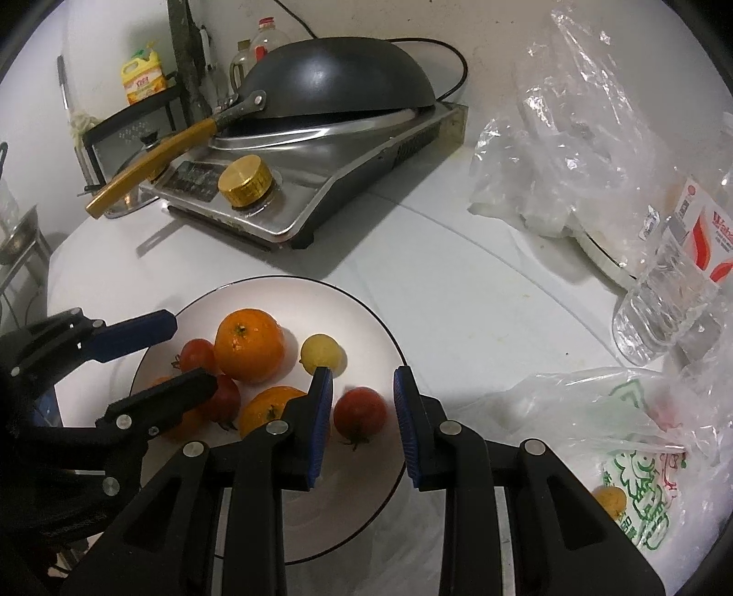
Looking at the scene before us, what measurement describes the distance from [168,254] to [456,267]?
12.23 inches

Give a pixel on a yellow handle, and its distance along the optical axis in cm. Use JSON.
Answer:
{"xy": [156, 166], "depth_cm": 22.2}

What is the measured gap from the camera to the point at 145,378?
141 mm

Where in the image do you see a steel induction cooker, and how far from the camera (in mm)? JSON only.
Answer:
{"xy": [293, 183], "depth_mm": 192}

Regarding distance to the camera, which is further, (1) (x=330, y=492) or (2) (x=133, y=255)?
(2) (x=133, y=255)

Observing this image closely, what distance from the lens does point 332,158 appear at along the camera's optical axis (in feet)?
0.69

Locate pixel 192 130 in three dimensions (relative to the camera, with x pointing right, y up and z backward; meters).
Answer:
(-0.194, 0.192, -0.235)

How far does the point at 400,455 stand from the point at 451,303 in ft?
0.42

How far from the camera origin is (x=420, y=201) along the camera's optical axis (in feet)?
0.99

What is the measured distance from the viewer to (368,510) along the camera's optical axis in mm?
99

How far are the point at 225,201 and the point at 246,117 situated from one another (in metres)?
0.15

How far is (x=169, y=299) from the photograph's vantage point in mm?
224

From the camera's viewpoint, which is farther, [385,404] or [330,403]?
[385,404]

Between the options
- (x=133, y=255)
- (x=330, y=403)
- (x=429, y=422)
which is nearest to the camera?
(x=429, y=422)

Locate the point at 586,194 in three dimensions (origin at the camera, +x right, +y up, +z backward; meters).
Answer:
(0.153, 0.072, -0.137)

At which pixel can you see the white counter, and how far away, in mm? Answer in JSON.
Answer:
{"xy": [458, 298], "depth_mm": 212}

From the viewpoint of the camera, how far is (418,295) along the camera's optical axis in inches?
8.45

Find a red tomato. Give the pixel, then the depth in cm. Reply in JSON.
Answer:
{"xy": [360, 415], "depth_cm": 12.7}

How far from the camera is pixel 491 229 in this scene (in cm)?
26.8

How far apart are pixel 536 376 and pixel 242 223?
9.20 inches

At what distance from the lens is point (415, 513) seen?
0.11 metres
